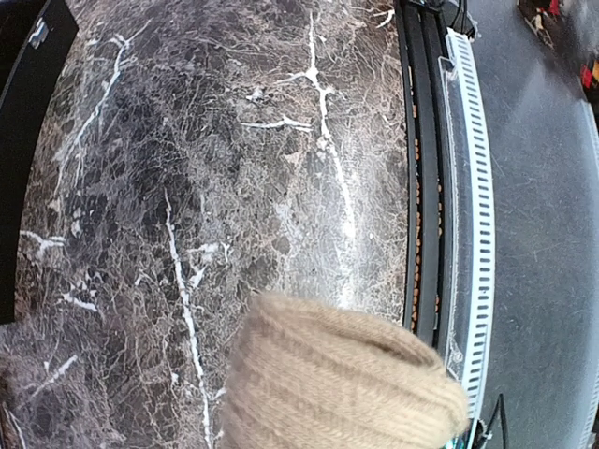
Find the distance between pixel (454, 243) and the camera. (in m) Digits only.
0.322
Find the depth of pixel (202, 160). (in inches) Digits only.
11.5
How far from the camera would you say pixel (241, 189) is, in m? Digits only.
0.295
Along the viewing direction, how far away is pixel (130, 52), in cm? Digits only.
29.4
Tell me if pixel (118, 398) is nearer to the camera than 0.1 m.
No
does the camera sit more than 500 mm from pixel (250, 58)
No
